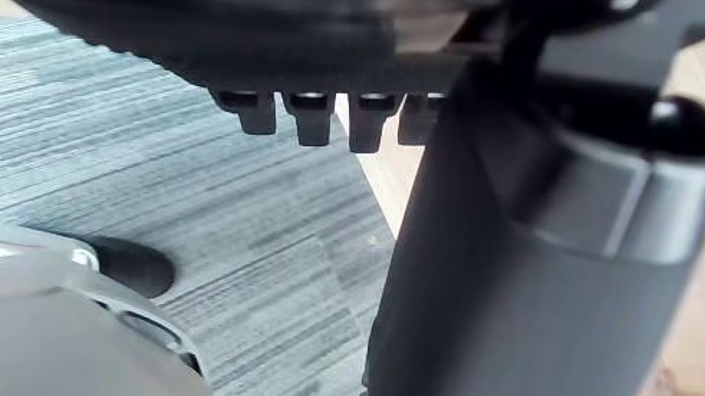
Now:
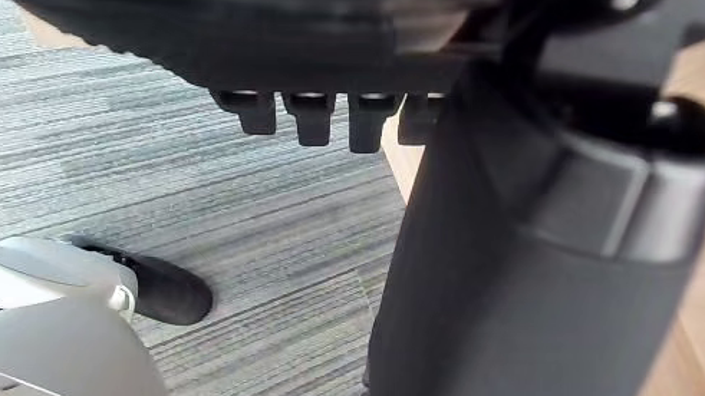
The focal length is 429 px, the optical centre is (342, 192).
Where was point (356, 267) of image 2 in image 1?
[317, 232]
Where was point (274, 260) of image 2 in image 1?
[234, 231]
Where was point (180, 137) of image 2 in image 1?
[120, 108]
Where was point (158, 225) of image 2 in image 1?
[109, 204]
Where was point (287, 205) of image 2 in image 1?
[243, 175]
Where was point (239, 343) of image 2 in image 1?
[205, 315]
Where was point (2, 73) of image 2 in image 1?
out of view
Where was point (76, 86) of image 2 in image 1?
out of view
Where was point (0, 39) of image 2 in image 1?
out of view
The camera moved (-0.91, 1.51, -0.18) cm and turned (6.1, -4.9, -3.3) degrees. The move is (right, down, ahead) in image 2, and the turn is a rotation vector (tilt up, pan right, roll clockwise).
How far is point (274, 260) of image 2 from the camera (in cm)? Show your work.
Same point in image 1: (234, 231)
Lens distortion: small
With the camera's turn undone = (234, 231) rotated by (-6.1, 4.9, 3.3) degrees = (268, 271)
Disparity in y = 271 - 260 = 11 px
Pixels from centre = 271 - 192 = 79 px
Depth = (focal length × move down - pixels from centre × move ahead) / disparity = (429 × 1.51 - 79 × (-0.18)) / 11 = (647.79 - (-14.22)) / 11 = 662.01 / 11 = 60.2 cm
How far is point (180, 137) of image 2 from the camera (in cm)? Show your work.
Same point in image 1: (120, 108)
Lens distortion: small
With the camera's turn undone = (120, 108) rotated by (-6.1, 4.9, 3.3) degrees = (171, 146)
Disparity in x = 171 - 180 = -9 px, too small to triangulate
Depth ≈ 60.1 cm
